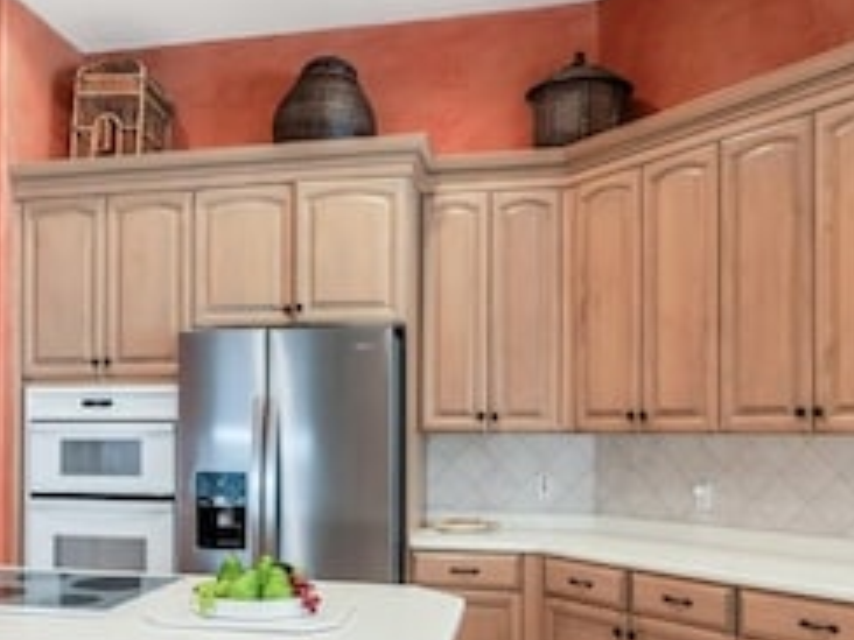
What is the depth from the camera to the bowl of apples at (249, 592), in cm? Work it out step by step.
Edges: (192, 598), (322, 599)
True size across the line of sight ≈ 28.0 cm
Apparent size = √((322 - 192)² + (599 - 598)²) = 130 px
Focal length ≈ 950 px
Distance = focal length × true size / apparent size = 950 × 28.0 / 130 = 204.6 cm
